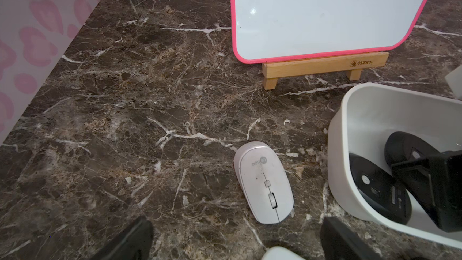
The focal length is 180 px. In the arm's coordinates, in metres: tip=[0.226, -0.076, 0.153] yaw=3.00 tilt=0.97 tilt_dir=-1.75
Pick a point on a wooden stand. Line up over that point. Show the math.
Wooden stand: at (352, 63)
Where the gripper would land: (231, 227)
Error right in the image: about 0.176 m
Error up in the image: about 0.200 m
Image right, in the arm's axes = (cos(yaw), sin(yaw)) = (cos(3.00), sin(3.00)) = (-0.990, 0.141)
Image up, in the arm's axes = (-sin(yaw), cos(yaw)) = (-0.141, -0.990)
Move = error right * image right + error up * image up = 0.176 * (-0.990, 0.141) + 0.200 * (-0.141, -0.990) = (-0.202, -0.173) m
Goal = tip + move = (0.226, -0.076) + (-0.202, -0.173) = (0.024, -0.249) m
Length of the move = sqrt((-0.202)^2 + (-0.173)^2) = 0.266 m
Already lined up (within 0.02 m)? 0.266 >= 0.02, so no
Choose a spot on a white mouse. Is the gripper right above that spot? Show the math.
White mouse: at (262, 178)
Where the gripper would land: (231, 227)
Error right in the image: about 0.037 m
Error up in the image: about 0.049 m
Image right, in the arm's axes = (cos(yaw), sin(yaw)) = (cos(3.00), sin(3.00)) = (-0.990, 0.141)
Image up, in the arm's axes = (-sin(yaw), cos(yaw)) = (-0.141, -0.990)
Move = error right * image right + error up * image up = 0.037 * (-0.990, 0.141) + 0.049 * (-0.141, -0.990) = (-0.044, -0.043) m
Goal = tip + move = (0.226, -0.076) + (-0.044, -0.043) = (0.182, -0.119) m
Length of the move = sqrt((-0.044)^2 + (-0.043)^2) = 0.062 m
Lined up (within 0.02 m)? 0.062 >= 0.02, so no
